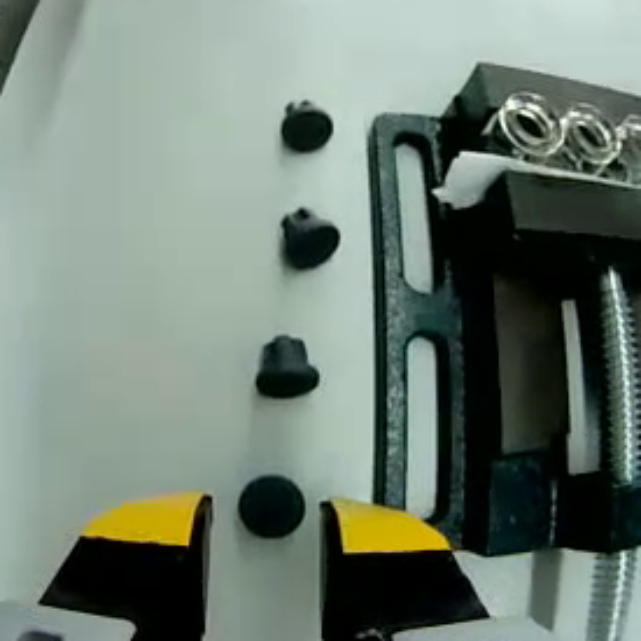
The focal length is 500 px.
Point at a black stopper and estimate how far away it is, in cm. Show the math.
Position in the image: (308, 234)
Edge pixels: (284, 218), (326, 259)
Apparent size = sqrt((326 - 284)**2 + (259 - 218)**2) = 59 px
Actual size ~ 1.8 cm
Distance = focal length * actual size / apparent size = 500 * 1.8 / 59 = 15.3 cm
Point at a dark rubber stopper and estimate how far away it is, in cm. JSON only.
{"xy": [271, 502], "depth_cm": 12.6}
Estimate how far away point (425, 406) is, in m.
0.144
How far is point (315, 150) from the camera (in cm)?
17.8
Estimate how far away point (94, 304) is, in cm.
16.1
